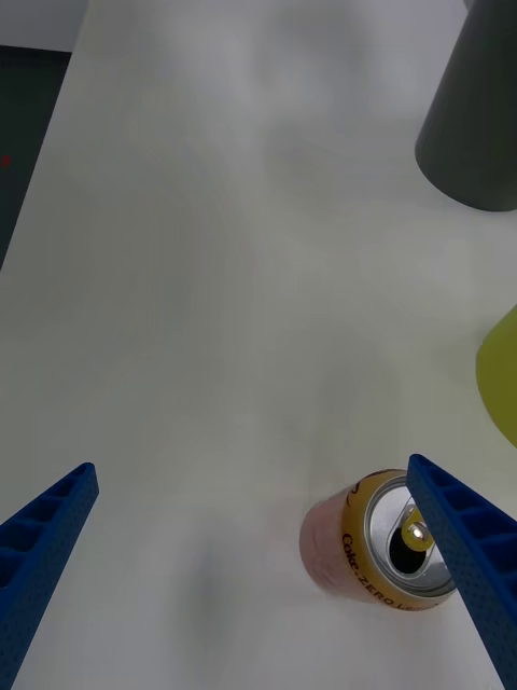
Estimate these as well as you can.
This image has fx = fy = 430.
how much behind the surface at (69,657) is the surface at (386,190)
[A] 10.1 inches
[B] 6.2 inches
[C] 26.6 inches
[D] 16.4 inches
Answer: [A] 10.1 inches
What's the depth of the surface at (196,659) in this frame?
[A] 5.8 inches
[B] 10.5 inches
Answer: [B] 10.5 inches
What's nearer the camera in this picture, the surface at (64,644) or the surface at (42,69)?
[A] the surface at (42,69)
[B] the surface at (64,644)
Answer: [B] the surface at (64,644)
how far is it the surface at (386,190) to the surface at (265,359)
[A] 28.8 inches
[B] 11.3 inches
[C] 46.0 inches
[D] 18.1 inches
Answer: [B] 11.3 inches
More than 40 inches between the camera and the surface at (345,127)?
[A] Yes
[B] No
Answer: [B] No
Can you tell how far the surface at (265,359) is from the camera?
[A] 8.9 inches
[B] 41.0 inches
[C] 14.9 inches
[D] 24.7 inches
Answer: [C] 14.9 inches
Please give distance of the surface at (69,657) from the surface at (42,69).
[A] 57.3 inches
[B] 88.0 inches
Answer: [B] 88.0 inches
